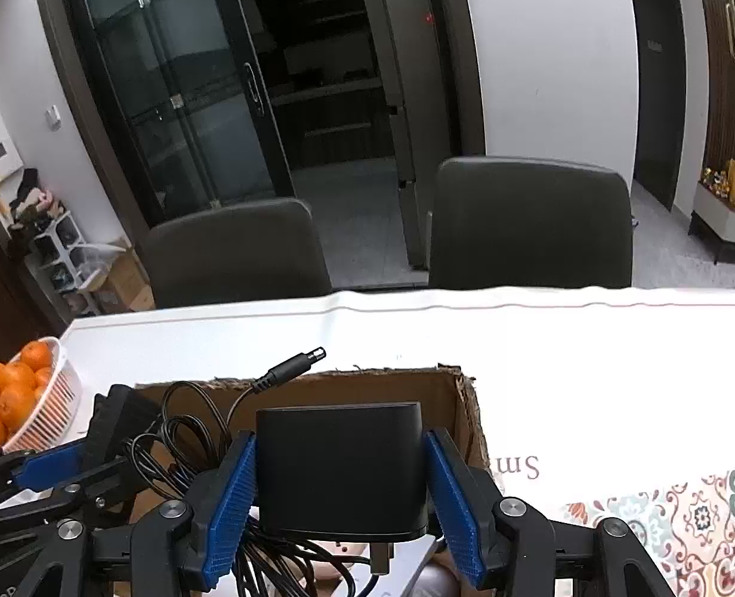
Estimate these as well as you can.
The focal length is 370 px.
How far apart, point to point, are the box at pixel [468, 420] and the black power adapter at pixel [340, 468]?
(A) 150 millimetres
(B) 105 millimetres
B
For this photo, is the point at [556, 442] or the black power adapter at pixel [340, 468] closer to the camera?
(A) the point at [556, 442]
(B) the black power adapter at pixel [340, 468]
B
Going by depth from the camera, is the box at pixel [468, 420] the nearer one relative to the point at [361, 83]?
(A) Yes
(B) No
A
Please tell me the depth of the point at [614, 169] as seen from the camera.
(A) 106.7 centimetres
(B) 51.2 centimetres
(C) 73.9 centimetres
A
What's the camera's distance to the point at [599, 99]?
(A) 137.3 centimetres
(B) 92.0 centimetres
B
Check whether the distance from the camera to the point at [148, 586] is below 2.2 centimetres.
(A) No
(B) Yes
A
